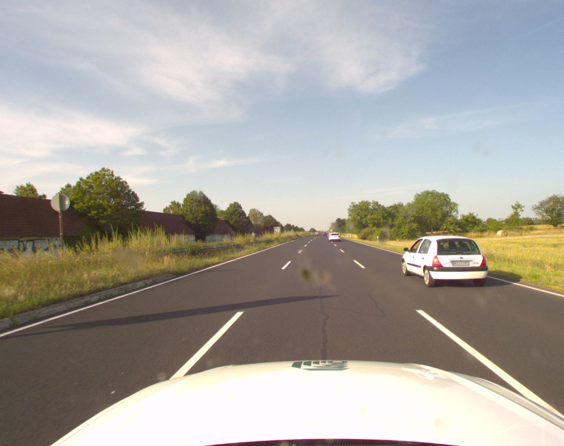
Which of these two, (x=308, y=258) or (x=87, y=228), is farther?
(x=87, y=228)

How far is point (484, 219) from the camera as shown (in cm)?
7183

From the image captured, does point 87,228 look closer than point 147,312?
No

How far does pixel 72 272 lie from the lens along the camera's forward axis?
408 inches

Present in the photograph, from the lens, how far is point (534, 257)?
14.9 metres

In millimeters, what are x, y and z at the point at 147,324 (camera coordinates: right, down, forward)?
(-2317, 1762, 6193)

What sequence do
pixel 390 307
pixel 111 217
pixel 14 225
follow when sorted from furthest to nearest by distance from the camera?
pixel 111 217
pixel 14 225
pixel 390 307

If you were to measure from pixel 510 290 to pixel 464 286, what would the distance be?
43.7 inches

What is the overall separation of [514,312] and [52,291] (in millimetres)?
9482

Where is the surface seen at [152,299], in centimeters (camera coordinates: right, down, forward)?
(-308, 183, 852)

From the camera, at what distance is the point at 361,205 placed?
77.9 metres

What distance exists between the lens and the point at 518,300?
6.91 m

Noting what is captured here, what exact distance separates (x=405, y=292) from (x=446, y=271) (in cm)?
111

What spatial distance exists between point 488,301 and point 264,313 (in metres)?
4.80

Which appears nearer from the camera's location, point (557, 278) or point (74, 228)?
point (557, 278)

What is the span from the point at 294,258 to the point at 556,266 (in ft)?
43.2

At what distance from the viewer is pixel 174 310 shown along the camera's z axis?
23.8ft

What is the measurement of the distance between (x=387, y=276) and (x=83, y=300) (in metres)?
8.71

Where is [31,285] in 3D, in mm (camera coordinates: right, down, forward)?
(-5431, 1369, 8043)

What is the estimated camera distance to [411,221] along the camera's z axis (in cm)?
6409

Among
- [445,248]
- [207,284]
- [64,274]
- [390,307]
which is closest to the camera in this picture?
[390,307]

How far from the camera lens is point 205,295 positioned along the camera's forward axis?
8944 millimetres

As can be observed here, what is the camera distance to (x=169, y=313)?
7059 mm
